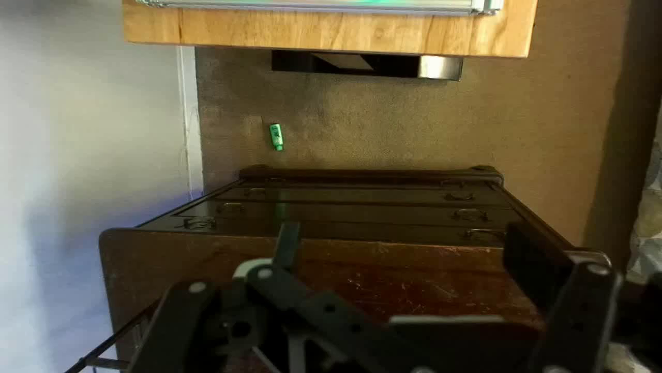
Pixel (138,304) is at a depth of 76.3 centimeters.
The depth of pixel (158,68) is 128.6 centimeters.
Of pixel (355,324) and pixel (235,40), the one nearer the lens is pixel (355,324).
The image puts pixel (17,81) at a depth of 83.6 centimeters.
